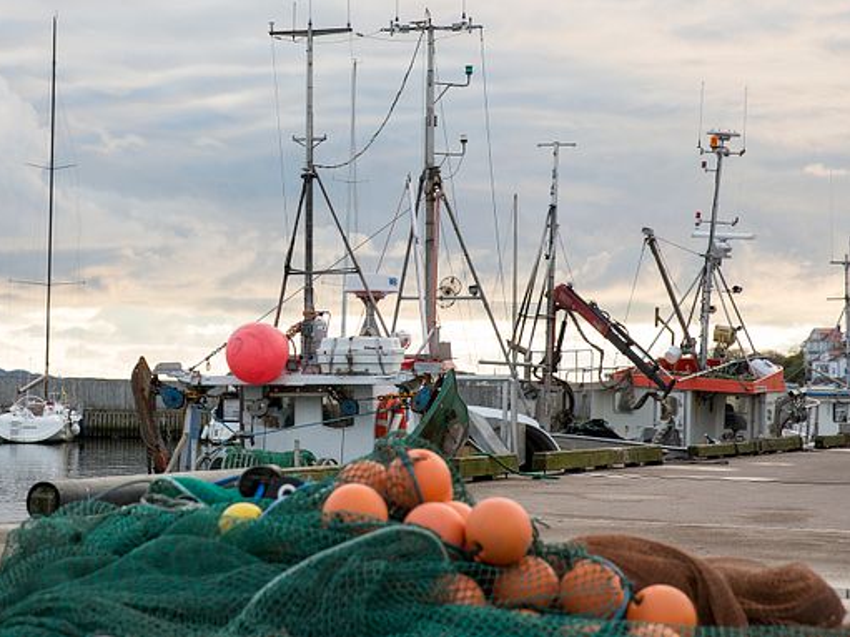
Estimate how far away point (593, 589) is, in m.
5.988
